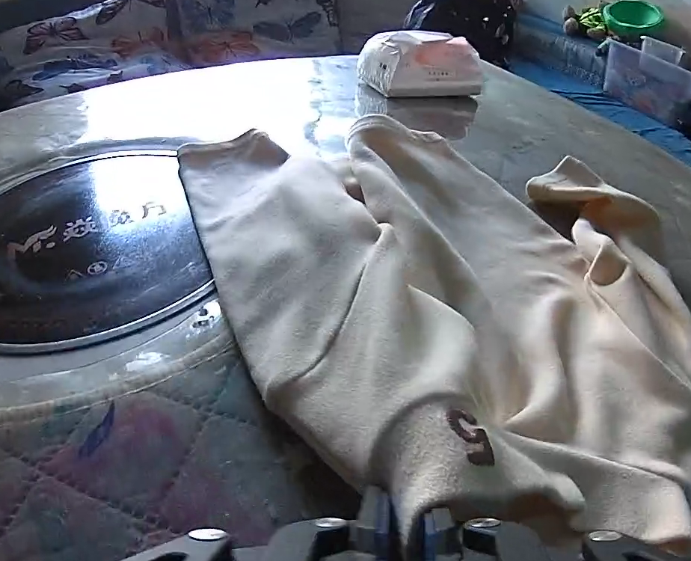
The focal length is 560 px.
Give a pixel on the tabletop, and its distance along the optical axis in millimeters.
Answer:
(548, 138), 533 millimeters

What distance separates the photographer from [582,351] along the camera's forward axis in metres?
0.219

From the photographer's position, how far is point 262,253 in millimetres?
282

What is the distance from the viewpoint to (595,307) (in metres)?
0.249

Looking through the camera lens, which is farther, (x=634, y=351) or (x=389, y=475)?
(x=634, y=351)

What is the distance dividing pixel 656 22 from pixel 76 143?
2.255m

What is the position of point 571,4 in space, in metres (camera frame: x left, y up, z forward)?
(-1.039, 1.386, 2.308)

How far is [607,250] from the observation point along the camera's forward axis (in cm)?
26.9

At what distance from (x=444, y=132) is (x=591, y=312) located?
0.306 meters

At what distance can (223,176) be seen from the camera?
38.4 centimetres

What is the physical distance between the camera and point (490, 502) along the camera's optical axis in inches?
6.02

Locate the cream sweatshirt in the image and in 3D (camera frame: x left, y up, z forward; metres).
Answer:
(436, 302), at (-0.037, -0.009, 0.225)

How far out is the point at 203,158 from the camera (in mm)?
406

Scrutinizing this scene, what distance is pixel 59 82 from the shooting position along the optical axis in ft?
4.656

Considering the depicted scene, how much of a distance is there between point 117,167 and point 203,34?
1.559 meters

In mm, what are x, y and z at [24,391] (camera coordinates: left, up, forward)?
(150, -45, 223)

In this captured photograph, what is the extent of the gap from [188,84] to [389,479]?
0.551 metres

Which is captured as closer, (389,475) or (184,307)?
(389,475)

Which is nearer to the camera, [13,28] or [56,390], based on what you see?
[56,390]
